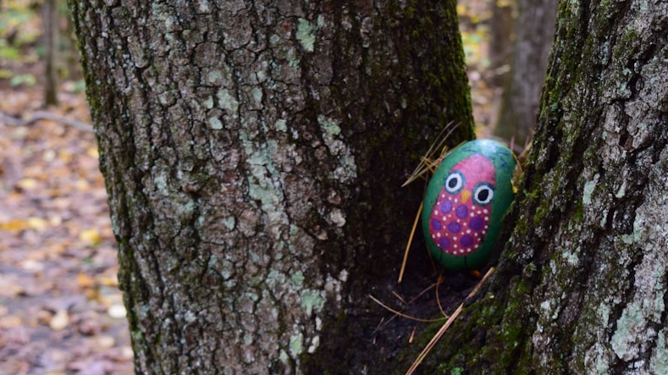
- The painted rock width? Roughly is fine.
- 2in
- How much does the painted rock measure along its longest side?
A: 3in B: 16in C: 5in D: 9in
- A
